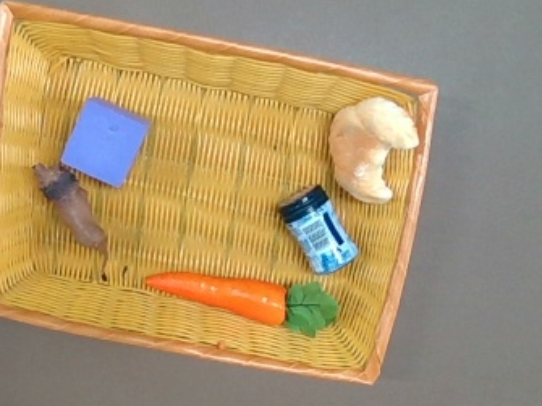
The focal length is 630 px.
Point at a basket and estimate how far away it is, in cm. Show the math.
Position in the image: (241, 112)
Opposite edges: (164, 348), (222, 41)
Size in the image = sqrt((222 - 164)^2 + (348 - 41)^2) = 312 px
True size ≈ 28.2 cm
Depth = focal length * true size / size in the image = 630 * 28.2 / 312 = 56.9 cm
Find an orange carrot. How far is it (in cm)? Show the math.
Position in the image: (251, 298)
Opposite edges: (155, 275), (286, 307)
Size in the image = sqrt((286 - 155)^2 + (307 - 275)^2) = 135 px
True size ≈ 13.3 cm
Depth = focal length * true size / size in the image = 630 * 13.3 / 135 = 62.1 cm
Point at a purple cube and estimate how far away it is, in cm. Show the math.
Position in the image: (107, 135)
Opposite edges: (89, 175), (119, 109)
Size in the image = sqrt((119 - 89)^2 + (175 - 109)^2) = 72 px
True size ≈ 6.5 cm
Depth = focal length * true size / size in the image = 630 * 6.5 / 72 = 56.9 cm
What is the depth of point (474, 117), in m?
0.607
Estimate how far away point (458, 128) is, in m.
0.610
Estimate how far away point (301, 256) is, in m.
0.629
